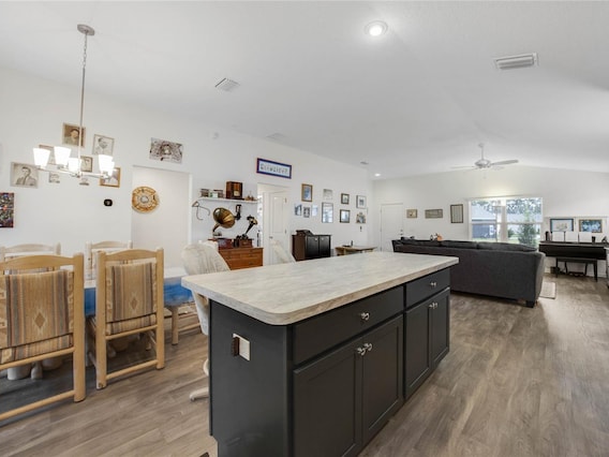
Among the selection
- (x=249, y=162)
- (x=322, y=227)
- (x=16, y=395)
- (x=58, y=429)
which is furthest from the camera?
(x=322, y=227)

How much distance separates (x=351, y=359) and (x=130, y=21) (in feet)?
10.3

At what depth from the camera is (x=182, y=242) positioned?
541cm

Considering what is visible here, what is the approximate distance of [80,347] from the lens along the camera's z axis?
193 centimetres

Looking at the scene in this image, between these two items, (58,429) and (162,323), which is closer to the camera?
(58,429)

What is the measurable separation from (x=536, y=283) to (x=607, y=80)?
2599 millimetres

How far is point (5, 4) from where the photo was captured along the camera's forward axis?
7.42 ft

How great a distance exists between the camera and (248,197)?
533 cm

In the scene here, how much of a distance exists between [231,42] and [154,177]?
366cm

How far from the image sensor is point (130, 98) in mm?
3902

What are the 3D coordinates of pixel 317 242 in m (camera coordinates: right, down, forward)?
(0.34, 0.34, 6.50)

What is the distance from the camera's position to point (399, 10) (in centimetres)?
207

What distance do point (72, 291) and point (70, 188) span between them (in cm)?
250

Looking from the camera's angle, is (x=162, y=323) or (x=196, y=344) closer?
(x=162, y=323)

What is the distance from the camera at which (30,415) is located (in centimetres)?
183

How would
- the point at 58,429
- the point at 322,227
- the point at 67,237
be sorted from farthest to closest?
the point at 322,227
the point at 67,237
the point at 58,429

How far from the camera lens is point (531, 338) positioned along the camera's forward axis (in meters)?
2.80

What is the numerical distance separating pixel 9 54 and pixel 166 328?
336cm

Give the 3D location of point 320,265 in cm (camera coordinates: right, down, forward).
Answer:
(13, 29, 215)

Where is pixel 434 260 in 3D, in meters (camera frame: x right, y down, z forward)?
(1.15, 0.28, 2.32)

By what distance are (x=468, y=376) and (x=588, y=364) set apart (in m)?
1.16

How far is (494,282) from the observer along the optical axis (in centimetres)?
414

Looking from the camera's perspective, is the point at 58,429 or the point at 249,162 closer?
the point at 58,429
